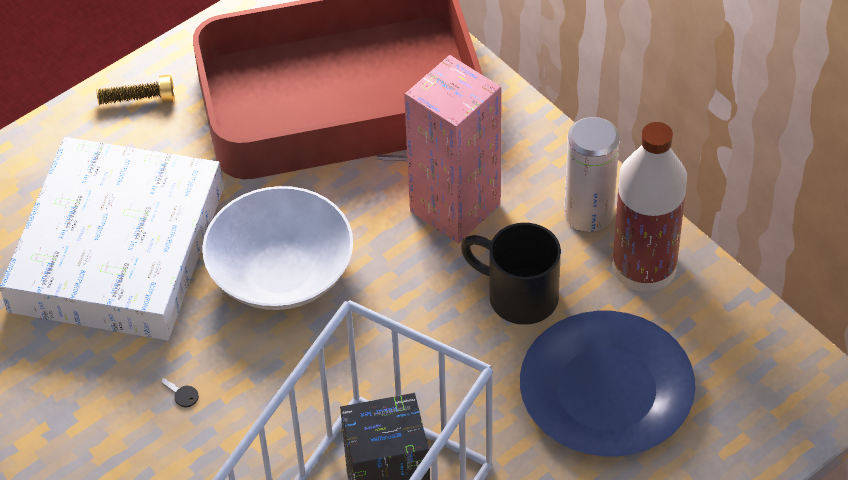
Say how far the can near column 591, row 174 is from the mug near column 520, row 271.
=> 0.13 meters.
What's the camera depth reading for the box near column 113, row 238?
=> 2.20 meters.
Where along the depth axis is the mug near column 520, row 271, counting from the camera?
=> 2.21 meters.
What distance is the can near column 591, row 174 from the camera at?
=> 2.16 meters.
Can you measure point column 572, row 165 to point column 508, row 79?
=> 0.24 meters.
